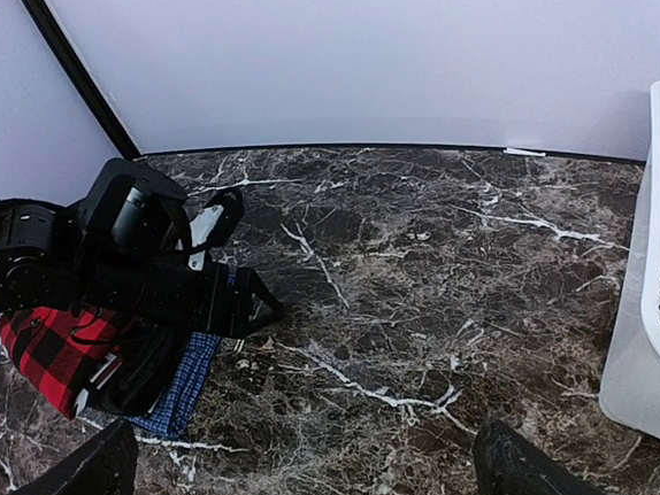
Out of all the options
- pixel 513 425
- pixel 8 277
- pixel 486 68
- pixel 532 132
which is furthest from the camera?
pixel 532 132

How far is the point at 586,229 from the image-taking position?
1.346 ft

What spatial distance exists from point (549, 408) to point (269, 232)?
15.89 inches

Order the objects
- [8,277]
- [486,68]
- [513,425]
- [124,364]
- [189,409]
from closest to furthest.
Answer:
[8,277], [513,425], [124,364], [189,409], [486,68]

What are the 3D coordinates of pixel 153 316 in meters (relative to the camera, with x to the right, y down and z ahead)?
(-0.156, 0.062, 0.321)

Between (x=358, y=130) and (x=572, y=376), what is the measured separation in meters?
0.48

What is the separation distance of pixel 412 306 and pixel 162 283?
0.25 metres

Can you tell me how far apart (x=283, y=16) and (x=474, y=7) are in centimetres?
26.2

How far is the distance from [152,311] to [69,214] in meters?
0.11

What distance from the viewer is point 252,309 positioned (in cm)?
38.8

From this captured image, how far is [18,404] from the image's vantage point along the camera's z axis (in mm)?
438

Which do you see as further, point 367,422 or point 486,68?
point 486,68

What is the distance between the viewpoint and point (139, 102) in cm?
70.8

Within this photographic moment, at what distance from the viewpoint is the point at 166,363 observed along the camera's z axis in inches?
14.62

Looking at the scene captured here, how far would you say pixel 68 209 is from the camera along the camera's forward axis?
11.28 inches

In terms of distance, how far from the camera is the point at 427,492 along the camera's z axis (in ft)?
0.95

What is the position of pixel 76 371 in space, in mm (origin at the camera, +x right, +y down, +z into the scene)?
(-241, 120, 310)

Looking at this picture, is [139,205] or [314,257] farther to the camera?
[314,257]

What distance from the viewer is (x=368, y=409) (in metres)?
0.35

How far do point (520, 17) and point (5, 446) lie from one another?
92.6 centimetres

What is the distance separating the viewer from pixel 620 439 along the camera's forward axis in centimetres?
26.2

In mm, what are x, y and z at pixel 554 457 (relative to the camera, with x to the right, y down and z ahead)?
(201, 183, 275)

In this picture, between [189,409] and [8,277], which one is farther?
[189,409]
